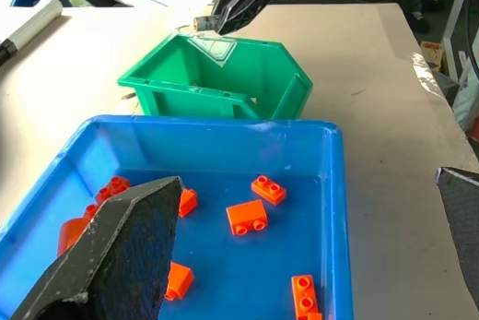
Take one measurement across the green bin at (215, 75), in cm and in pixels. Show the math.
Actual size ≈ 18.6 cm
Edge pixels: (125, 73), (309, 79)
Size in pixels = √((309 − 125)² + (79 − 73)²) = 184 px
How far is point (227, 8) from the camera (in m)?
0.35
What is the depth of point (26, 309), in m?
0.05
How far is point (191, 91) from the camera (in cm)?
33.1
